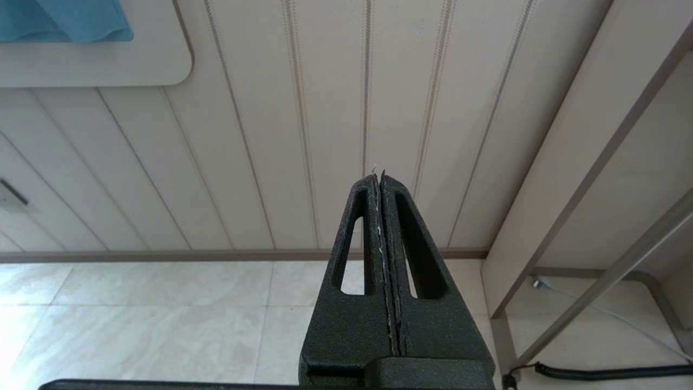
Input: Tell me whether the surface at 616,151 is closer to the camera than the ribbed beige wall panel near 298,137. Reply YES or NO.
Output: YES
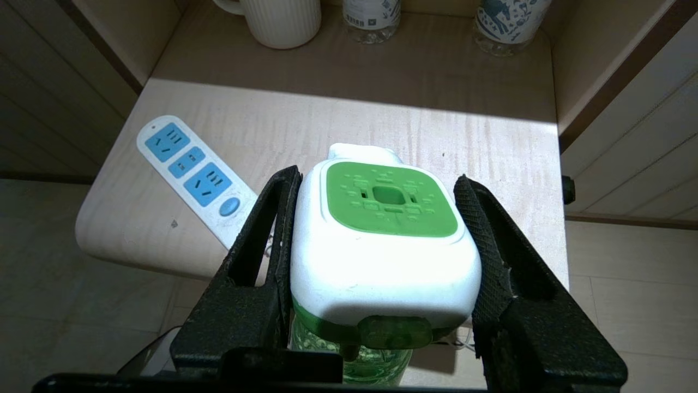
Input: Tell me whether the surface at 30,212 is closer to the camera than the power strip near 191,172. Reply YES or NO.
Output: NO
